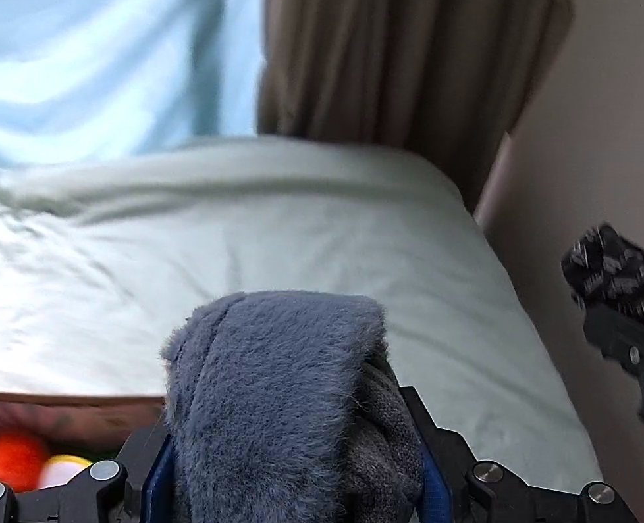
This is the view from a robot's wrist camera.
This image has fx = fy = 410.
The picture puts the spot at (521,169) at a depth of 73.9 centimeters.
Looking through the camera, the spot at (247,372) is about 8.1 centimeters away.
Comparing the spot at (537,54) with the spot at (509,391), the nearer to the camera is the spot at (509,391).
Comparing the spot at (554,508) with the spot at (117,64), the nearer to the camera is the spot at (554,508).
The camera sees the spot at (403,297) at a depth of 52.7 centimeters.
